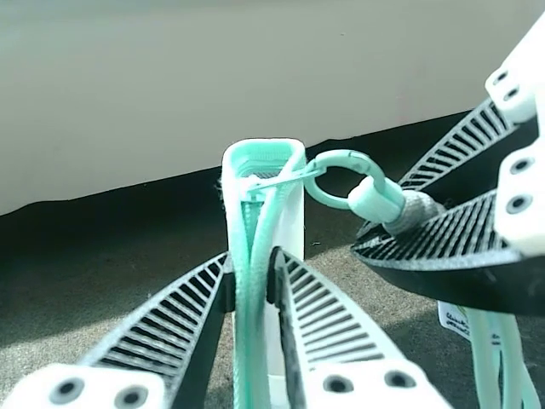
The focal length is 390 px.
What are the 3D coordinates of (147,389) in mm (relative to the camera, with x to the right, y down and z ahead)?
(-21, 34, 70)

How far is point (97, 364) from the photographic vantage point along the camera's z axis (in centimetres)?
8.1

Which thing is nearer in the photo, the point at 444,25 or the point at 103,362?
the point at 103,362

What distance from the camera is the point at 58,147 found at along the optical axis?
447 mm

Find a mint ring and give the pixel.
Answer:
(341, 179)

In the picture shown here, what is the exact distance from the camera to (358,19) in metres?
0.48

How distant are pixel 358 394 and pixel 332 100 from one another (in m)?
0.50

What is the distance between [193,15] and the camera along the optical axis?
1.337 feet

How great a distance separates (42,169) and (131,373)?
0.45m

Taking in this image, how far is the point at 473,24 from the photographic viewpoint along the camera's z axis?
0.53 m

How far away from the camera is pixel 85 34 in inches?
15.00

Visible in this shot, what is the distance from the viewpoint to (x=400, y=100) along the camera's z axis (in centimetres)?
56.9

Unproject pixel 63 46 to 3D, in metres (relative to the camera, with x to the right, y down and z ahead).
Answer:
(-0.196, -0.149, 0.381)

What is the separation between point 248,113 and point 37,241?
0.932 feet

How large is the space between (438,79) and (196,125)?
360 millimetres

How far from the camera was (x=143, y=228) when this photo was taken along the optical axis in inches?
16.62

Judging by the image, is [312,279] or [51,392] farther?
[312,279]

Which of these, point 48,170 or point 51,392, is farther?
point 48,170
